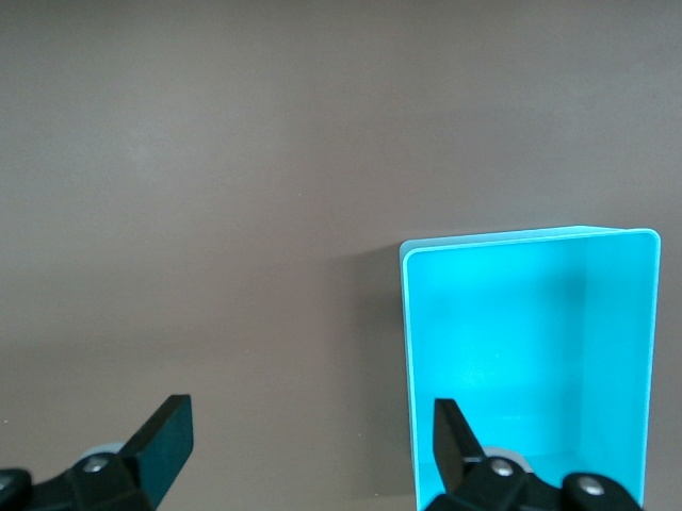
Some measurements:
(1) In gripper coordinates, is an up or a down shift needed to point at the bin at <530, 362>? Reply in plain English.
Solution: To aim directly at the bin at <530, 362>, the end effector must shift, in its own frame, down.
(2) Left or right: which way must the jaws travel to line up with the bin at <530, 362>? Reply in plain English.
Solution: To line up with the bin at <530, 362>, the gripper must shift right.
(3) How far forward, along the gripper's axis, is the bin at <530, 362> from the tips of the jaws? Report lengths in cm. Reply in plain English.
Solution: To be level with the bin at <530, 362>, the gripper must still advance 33.8 centimeters.
